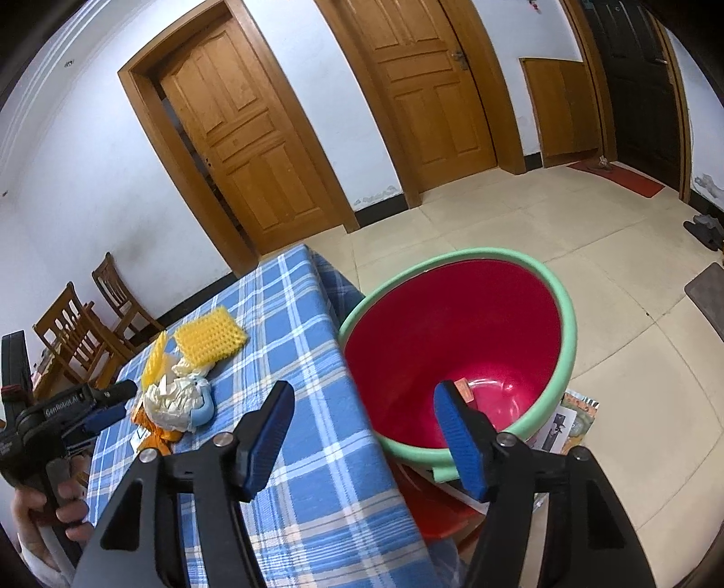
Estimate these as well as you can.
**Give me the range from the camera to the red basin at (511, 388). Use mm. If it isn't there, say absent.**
399

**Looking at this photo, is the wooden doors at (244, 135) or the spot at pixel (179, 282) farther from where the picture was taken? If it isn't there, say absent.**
spot at pixel (179, 282)

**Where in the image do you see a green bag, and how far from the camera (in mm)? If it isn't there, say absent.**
absent

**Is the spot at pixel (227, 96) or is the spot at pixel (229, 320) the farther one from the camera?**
spot at pixel (227, 96)

